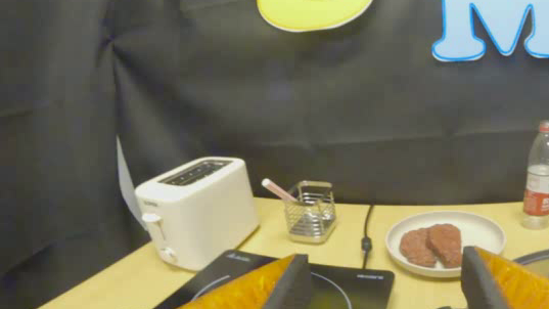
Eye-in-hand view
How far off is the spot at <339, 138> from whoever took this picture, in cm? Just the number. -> 76.5
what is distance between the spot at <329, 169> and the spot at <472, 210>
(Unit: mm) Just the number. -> 360
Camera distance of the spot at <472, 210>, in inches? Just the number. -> 24.4
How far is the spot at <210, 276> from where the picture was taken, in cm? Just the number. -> 46.5
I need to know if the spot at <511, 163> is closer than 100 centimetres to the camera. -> yes
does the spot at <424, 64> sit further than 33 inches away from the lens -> no
